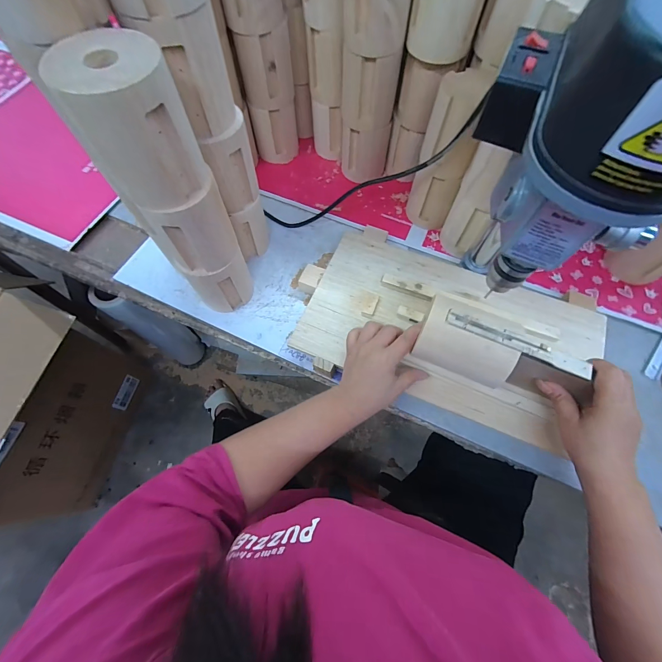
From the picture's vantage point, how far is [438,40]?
38.4 cm

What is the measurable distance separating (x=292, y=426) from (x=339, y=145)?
0.503m

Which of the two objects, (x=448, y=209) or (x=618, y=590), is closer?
(x=618, y=590)

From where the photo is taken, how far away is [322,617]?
0.152 m

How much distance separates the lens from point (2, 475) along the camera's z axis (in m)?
0.699

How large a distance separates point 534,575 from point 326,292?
1.060 meters

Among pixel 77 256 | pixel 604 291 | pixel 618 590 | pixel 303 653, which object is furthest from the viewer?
pixel 77 256

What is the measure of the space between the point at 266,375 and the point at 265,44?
2.765ft

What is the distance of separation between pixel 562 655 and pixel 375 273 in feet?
1.310

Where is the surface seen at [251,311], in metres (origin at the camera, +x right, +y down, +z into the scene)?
(-0.120, -0.029, 0.478)

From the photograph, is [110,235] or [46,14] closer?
[46,14]

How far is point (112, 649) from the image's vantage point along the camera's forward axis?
14.0cm

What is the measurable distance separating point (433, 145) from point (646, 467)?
495 millimetres

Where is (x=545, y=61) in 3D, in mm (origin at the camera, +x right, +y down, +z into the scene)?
(154, -194, 227)

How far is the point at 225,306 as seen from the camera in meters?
0.457

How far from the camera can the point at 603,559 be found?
0.936ft

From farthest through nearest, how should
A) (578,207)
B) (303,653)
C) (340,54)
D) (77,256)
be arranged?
(77,256) → (340,54) → (578,207) → (303,653)

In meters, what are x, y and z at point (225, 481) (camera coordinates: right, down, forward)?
(-0.091, 0.130, 0.273)

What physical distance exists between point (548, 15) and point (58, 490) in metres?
1.296

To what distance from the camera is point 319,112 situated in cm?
54.6

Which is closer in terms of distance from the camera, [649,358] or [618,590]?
[618,590]

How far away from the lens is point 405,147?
20.92 inches

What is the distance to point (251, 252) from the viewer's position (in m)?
0.500
